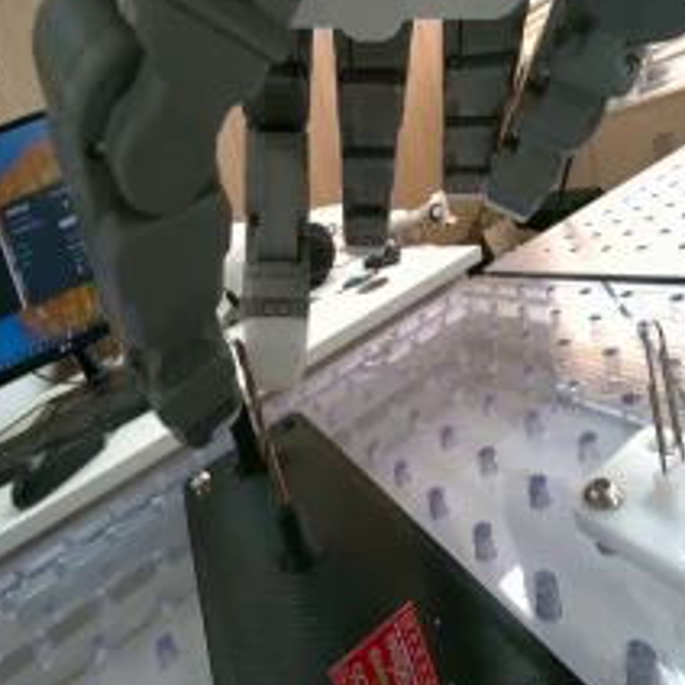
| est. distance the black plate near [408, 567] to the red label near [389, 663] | 1.7 in |
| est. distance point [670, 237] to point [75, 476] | 24.0 in |
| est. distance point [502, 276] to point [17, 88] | 100.2 in |
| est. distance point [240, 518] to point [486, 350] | 5.8 in |
